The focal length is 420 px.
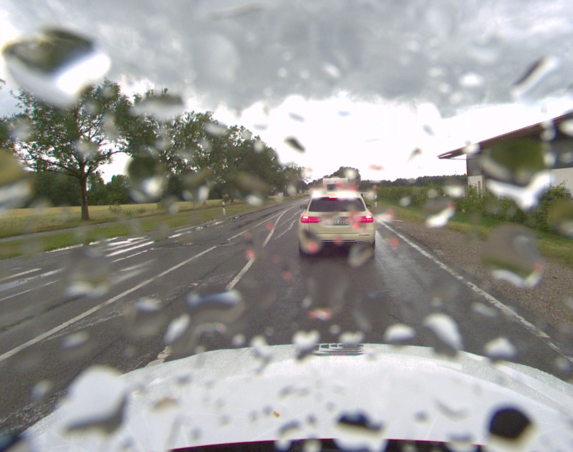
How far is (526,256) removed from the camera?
361 inches

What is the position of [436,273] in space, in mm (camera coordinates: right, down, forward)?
(2676, 823, 7196)

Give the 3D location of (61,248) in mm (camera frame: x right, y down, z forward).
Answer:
(-8122, 732, 16218)

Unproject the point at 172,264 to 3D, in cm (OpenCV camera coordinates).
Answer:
(-247, 80, 959)

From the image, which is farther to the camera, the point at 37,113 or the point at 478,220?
the point at 37,113

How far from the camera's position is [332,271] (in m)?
9.03

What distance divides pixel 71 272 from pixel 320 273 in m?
5.29

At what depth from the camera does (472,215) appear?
21.6 meters

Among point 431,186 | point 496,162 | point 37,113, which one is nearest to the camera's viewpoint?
point 37,113

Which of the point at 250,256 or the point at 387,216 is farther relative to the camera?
the point at 387,216

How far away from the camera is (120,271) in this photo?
29.1ft

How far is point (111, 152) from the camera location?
31034mm

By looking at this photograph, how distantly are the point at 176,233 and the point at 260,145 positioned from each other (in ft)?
169

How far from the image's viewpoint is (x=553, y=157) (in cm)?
4239

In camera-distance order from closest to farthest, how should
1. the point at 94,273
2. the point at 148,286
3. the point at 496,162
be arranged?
the point at 148,286, the point at 94,273, the point at 496,162

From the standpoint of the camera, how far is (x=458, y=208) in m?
25.0

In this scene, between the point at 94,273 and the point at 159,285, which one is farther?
the point at 94,273

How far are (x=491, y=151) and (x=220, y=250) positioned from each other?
2364 inches

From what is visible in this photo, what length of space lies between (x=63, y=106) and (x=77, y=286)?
26248mm

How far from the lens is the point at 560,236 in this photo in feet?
43.0

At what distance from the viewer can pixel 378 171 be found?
5150 centimetres

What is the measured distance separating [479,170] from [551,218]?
56.8 m

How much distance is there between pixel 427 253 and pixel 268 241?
4.93 meters
